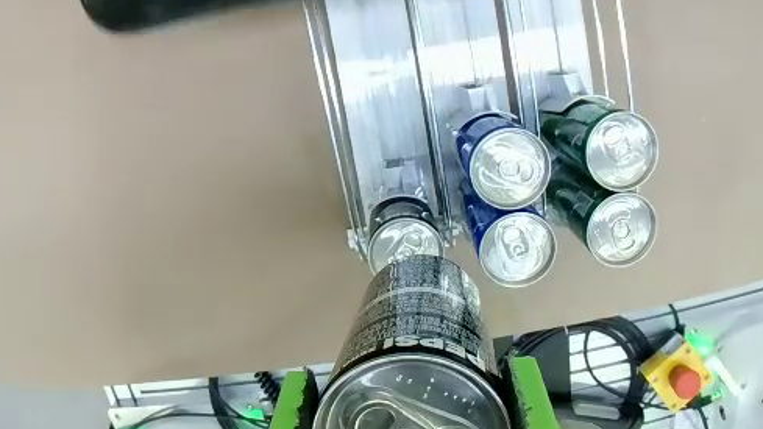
### Teleop here, how wide is the can at x=504, y=159 so I can set the jaws?
Maybe 2.0 inches.

